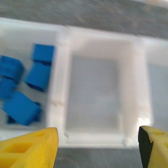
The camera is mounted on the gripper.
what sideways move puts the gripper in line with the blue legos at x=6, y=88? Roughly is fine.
For the blue legos at x=6, y=88: 14 centimeters to the left.
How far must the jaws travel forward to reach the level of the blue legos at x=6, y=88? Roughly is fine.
About 12 centimeters, forward only.
